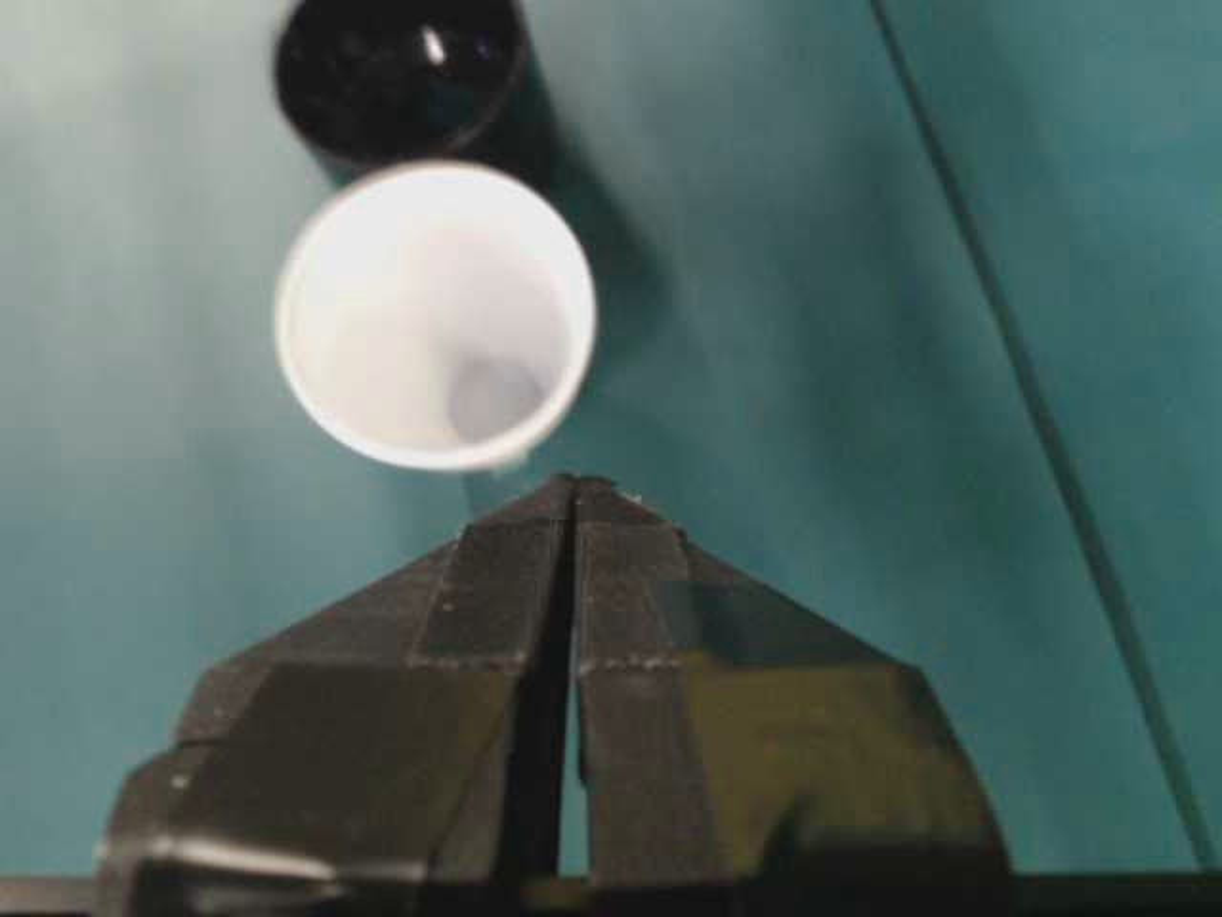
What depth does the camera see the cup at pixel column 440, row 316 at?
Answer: In camera coordinates, the cup at pixel column 440, row 316 has a depth of 346 mm.
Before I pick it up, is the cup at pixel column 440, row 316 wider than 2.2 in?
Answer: yes
